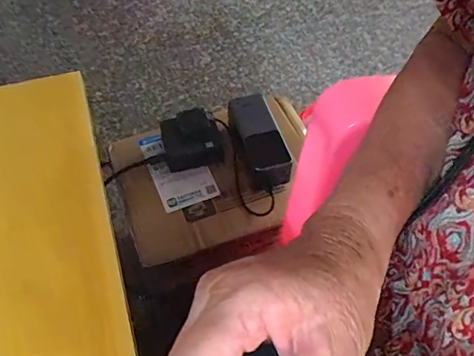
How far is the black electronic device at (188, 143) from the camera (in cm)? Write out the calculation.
Endpoints: (163, 145), (220, 133)
Real span ≈ 8.0 cm
Apparent span = √((220 - 163)² + (145 - 133)²) = 58 px
Focal length ≈ 460 px
Distance = focal length · real span / apparent span = 460 · 8.0 / 58 = 63.4 cm
